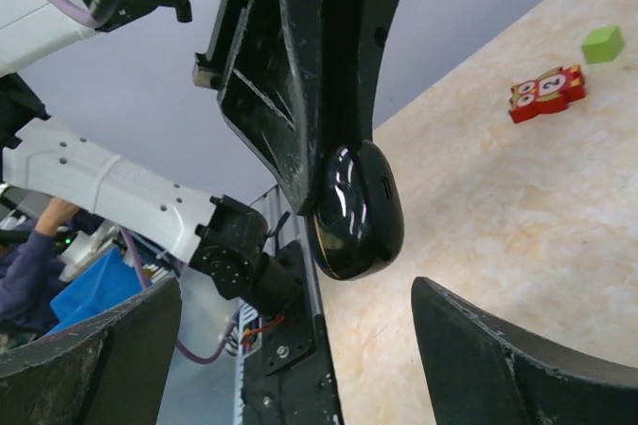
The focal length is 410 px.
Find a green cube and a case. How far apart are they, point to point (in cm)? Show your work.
Green cube: pixel (602, 44), depth: about 41.1 cm
Case: pixel (358, 213), depth: about 14.5 cm
Gap in the image plane: about 33.6 cm
Depth gap = 41.1 - 14.5 = 26.6 cm
Distance = sqrt(gap in the image plane^2 + depth gap^2) = sqrt(33.6^2 + 26.6^2) = 42.9 cm
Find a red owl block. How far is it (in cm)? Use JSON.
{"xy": [548, 92], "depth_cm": 42.4}
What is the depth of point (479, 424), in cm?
9.3
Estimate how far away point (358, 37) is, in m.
0.174
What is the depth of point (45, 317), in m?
1.396
